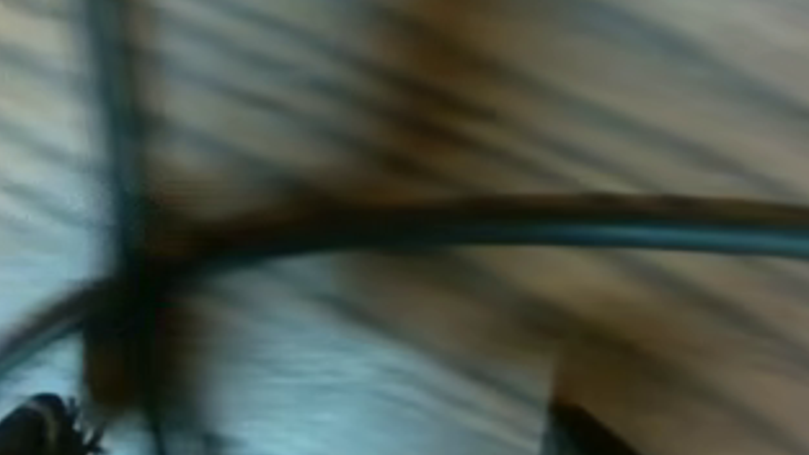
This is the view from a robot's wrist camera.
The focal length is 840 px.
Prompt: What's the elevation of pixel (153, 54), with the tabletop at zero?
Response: around 0.000 metres

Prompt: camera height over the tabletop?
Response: around 0.081 metres

